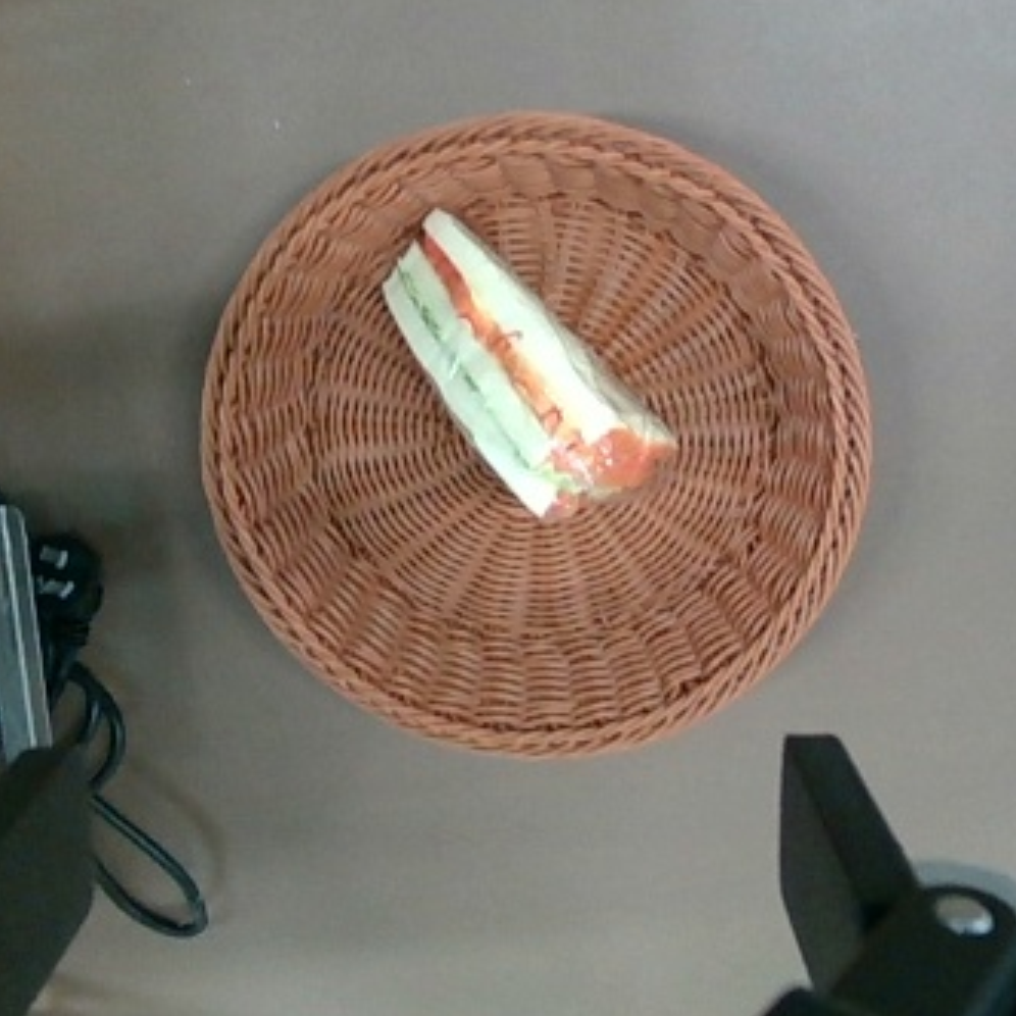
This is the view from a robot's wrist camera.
Prompt: For a two-finger grasp, how wide is the basket?
(A) 0.15 m
(B) 0.58 m
(C) 0.29 m
Response: (C)

Prompt: Check which of the sandwich and the basket is farther from the camera.
(A) the sandwich
(B) the basket
Response: (B)

